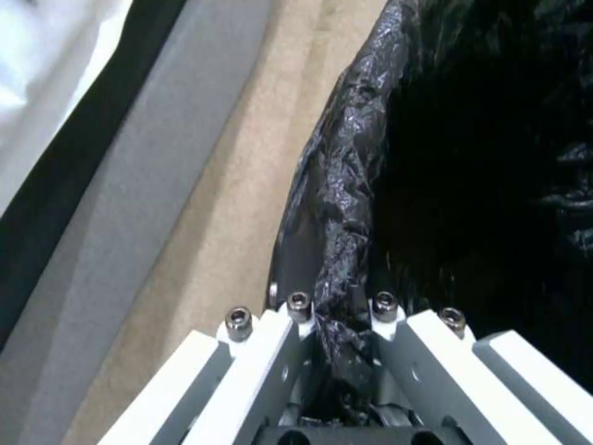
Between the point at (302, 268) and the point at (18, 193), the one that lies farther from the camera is the point at (18, 193).
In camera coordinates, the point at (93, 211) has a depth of 40.0 cm.
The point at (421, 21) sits 14.5 cm from the camera.
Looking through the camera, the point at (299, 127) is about 60.1 cm away.
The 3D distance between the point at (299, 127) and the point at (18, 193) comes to 43.5 cm.
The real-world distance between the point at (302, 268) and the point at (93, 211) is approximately 40.3 cm.
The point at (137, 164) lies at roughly 44.8 cm from the camera.
